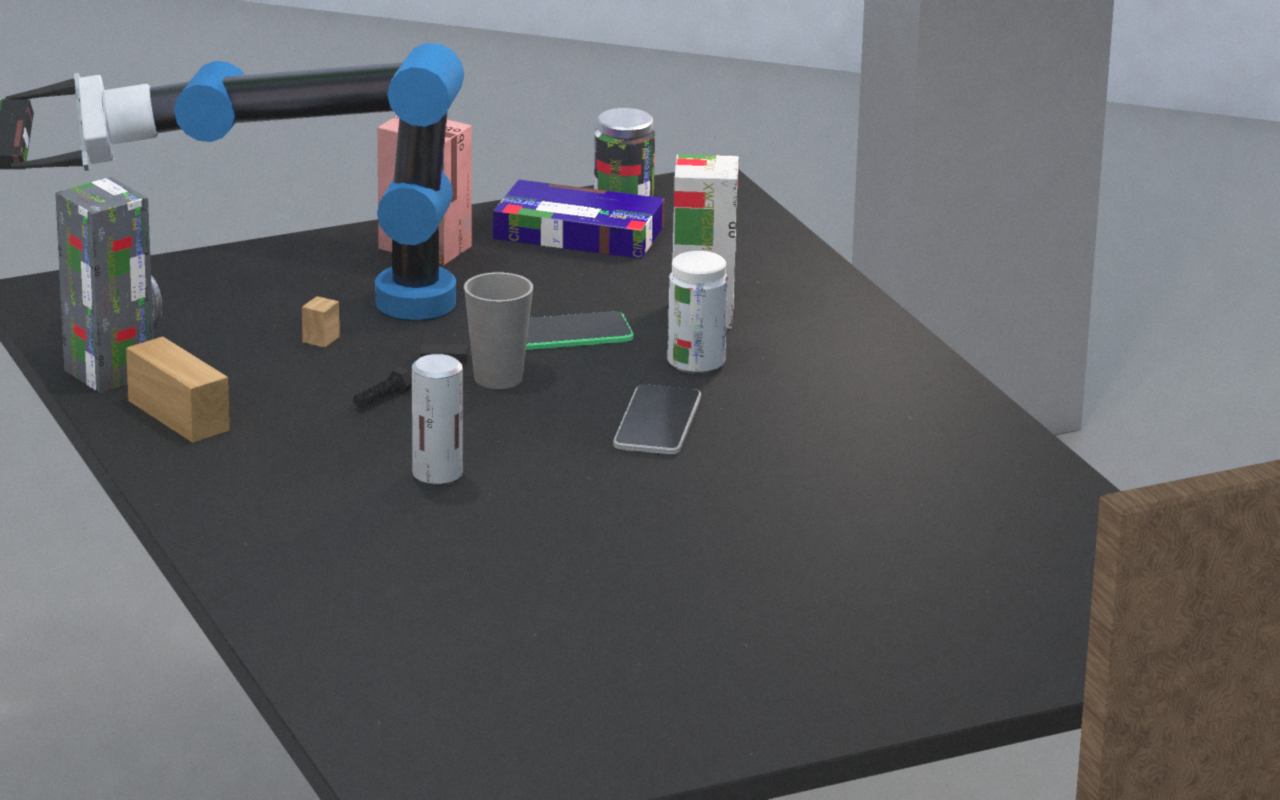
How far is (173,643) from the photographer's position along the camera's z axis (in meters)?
5.54

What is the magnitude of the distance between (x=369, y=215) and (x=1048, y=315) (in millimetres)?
1393

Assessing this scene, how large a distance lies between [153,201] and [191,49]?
0.74 metres

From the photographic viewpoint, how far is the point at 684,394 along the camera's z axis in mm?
4394

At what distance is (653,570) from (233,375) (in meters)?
0.64

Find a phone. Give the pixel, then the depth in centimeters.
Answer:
(657,419), 433.7 centimeters

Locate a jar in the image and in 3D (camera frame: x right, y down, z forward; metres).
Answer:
[625,152], at (-0.018, -0.302, 4.819)

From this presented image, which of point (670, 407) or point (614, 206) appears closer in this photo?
point (670, 407)

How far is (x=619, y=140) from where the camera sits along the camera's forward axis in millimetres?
4817

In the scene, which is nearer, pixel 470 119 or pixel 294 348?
pixel 294 348

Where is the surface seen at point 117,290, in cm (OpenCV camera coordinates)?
(-57.7, -12.1, 435.1)

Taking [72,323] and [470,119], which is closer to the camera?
[72,323]

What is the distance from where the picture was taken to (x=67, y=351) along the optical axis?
4.42 m

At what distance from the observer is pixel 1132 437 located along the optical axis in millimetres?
6181

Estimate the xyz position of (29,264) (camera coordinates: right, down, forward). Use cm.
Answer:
(-103.6, -23.0, 668.9)

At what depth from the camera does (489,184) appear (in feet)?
23.08

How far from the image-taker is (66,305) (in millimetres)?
4391

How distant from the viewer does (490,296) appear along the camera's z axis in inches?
174.42

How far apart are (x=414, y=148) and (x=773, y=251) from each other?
0.51 metres
